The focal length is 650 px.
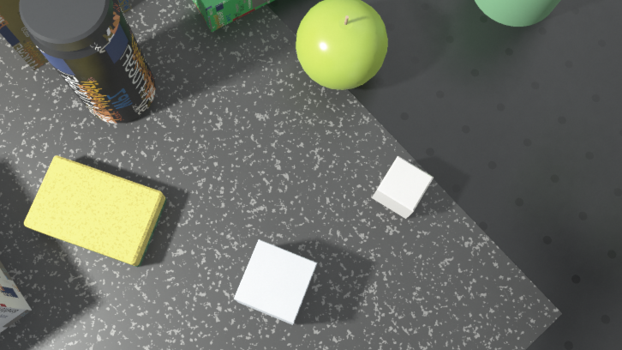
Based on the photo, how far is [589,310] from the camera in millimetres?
526

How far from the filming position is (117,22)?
425 mm

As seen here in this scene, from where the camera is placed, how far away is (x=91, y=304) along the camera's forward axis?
1.666 feet

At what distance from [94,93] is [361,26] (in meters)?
0.210

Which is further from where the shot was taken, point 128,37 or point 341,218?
point 341,218

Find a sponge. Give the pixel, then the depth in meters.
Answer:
(96,211), 0.502 meters

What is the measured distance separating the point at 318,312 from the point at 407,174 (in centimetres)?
13.1

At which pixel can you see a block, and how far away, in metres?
(403,187), 0.510 metres

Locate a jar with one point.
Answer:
(87, 40)

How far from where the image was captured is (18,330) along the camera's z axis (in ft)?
1.641

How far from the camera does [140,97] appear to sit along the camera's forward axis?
0.519 meters

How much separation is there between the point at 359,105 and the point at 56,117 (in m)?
0.260

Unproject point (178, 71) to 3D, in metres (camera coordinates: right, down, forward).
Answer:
(-0.116, -0.090, 0.561)

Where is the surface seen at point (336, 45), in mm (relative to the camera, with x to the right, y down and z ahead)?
(20, -101, 501)

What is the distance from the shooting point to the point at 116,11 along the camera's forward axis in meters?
0.426

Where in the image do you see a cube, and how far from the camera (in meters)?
(275, 281), 0.473 meters

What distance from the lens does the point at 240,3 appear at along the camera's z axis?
55.2 centimetres

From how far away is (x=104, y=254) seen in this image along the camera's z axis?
0.496 metres

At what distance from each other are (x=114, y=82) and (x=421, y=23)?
10.94 inches
